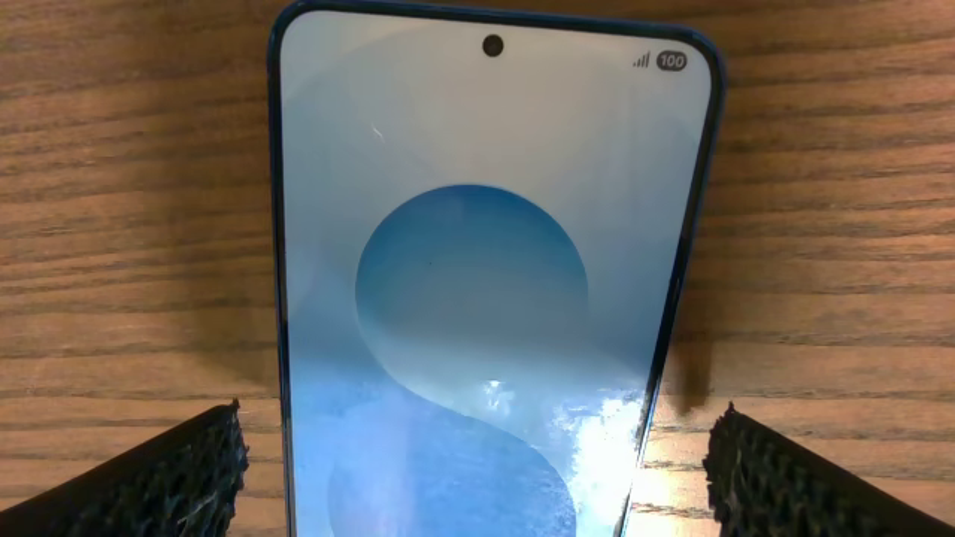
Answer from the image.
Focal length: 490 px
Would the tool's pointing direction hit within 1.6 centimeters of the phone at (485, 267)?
No

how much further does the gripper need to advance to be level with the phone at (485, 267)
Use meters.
0.009 meters

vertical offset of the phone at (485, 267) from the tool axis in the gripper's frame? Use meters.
Up by 0.033 meters

